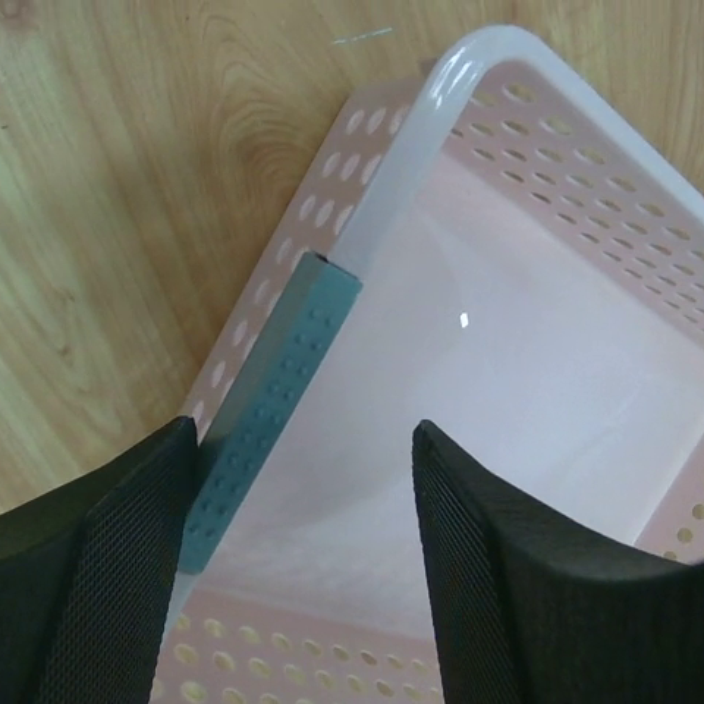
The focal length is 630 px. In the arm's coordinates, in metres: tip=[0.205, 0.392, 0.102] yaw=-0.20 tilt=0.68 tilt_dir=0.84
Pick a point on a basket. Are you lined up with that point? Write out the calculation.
Basket: pixel (577, 323)
Going straight down, the gripper lands at: (241, 361)
Gap right in the picture ≈ 0.160 m
Gap up in the picture ≈ -0.008 m, ignoring height (the point only appears above the landing spot because of the viewpoint)
Picture right, in the arm's axes = (cos(yaw), sin(yaw)) = (cos(-0.20), sin(-0.20)) = (0.980, -0.199)
Picture up, in the arm's axes = (-sin(yaw), cos(yaw)) = (0.199, 0.980)
Move = gap right × picture right + gap up × picture up = 0.160 × (0.980, -0.199) + (-0.008) × (0.199, 0.980) = (0.155, -0.040) m
Target = tip + move = (0.205, 0.392) + (0.155, -0.040) = (0.360, 0.352) m
Length of the move = √(0.155² + (-0.040)²) = 0.160 m
Lined up (within 0.02 m)? 0.160 ≥ 0.02, so no
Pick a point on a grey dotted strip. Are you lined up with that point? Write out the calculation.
Grey dotted strip: pixel (321, 289)
Going straight down, the gripper lands at: (241, 361)
Gap right in the picture ≈ 0.003 m
Gap up in the picture ≈ 0.035 m
Picture right, in the arm's axes = (cos(yaw), sin(yaw)) = (cos(-0.20), sin(-0.20)) = (0.980, -0.199)
Picture up, in the arm's axes = (-sin(yaw), cos(yaw)) = (0.199, 0.980)
Move = gap right × picture right + gap up × picture up = 0.003 × (0.980, -0.199) + 0.035 × (0.199, 0.980) = (0.010, 0.034) m
Target = tip + move = (0.205, 0.392) + (0.010, 0.034) = (0.215, 0.426) m
Length of the move = √(0.010² + 0.034²) = 0.035 m
Lined up (within 0.02 m)? 0.035 ≥ 0.02, so no
